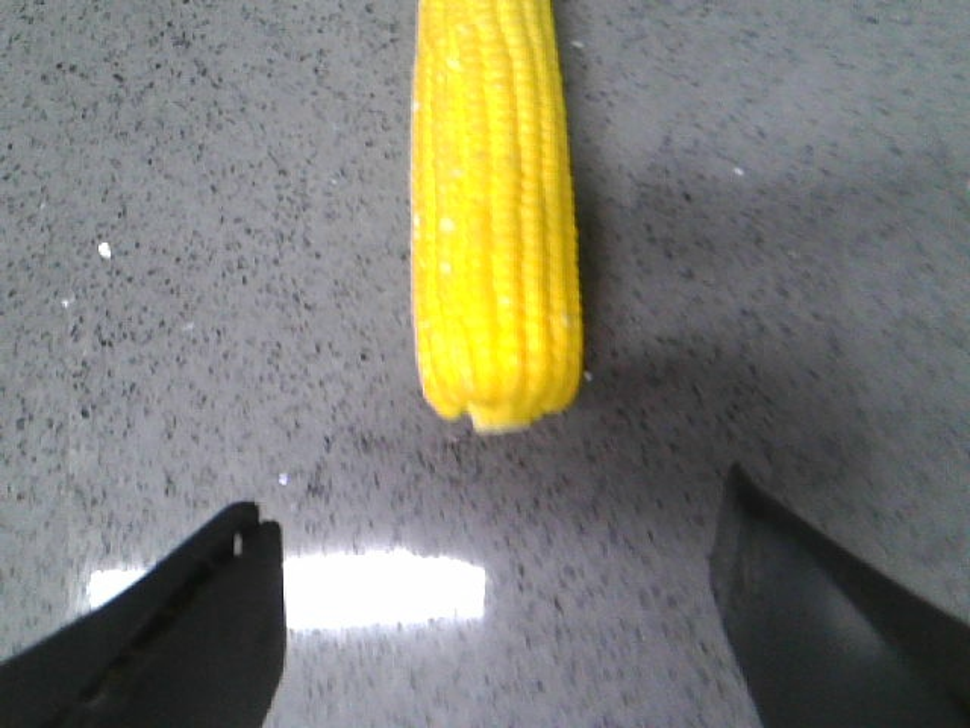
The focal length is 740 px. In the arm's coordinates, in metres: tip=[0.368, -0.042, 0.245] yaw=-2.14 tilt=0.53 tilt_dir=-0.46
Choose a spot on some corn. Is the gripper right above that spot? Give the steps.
Corn: pixel (493, 220)
Spot straight below the gripper: (522, 509)
Gap right in the image ≈ -0.004 m
Gap up in the image ≈ 0.083 m
Image right, in the arm's axes = (cos(yaw), sin(yaw)) = (cos(-2.14), sin(-2.14)) = (-0.539, -0.842)
Image up, in the arm's axes = (-sin(yaw), cos(yaw)) = (0.842, -0.539)
Move = gap right * image right + gap up * image up = -0.004 * (-0.539, -0.842) + 0.083 * (0.842, -0.539) = (0.072, -0.041) m
Target = tip + move = (0.368, -0.042) + (0.072, -0.041) = (0.440, -0.083) m
Distance to move = sqrt(0.072^2 + (-0.041)^2) = 0.083 m
Lined up (within 0.02 m)? 0.083 >= 0.02, so no
